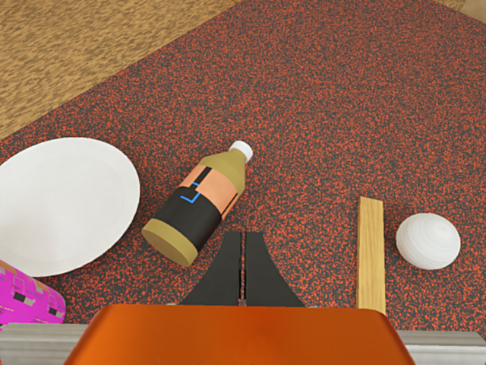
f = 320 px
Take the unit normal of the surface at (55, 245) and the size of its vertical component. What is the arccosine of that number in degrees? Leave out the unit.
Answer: 0
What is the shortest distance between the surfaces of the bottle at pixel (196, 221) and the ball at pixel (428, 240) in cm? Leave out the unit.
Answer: 19.6
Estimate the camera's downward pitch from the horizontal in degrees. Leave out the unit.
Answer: 58
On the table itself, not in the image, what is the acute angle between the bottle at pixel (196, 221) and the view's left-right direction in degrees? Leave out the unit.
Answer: 59
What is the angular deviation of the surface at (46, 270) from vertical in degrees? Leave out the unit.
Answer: 56
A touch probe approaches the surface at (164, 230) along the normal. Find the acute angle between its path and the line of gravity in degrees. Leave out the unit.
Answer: 4
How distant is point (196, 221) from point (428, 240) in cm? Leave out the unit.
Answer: 25.8
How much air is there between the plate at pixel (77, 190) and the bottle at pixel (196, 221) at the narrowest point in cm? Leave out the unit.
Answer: 2.7
